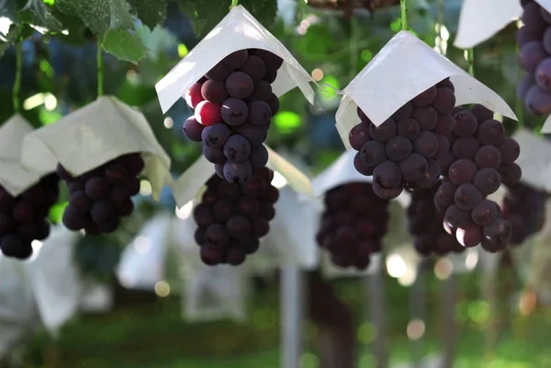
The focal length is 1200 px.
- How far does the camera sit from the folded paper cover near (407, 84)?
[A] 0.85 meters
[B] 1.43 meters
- B
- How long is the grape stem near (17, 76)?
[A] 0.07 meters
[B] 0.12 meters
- B
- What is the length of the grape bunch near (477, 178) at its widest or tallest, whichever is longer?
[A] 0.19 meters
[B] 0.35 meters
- A
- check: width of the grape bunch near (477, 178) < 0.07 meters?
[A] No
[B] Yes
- A
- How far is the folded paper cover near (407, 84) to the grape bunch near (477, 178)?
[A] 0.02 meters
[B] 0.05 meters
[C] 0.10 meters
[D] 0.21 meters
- D
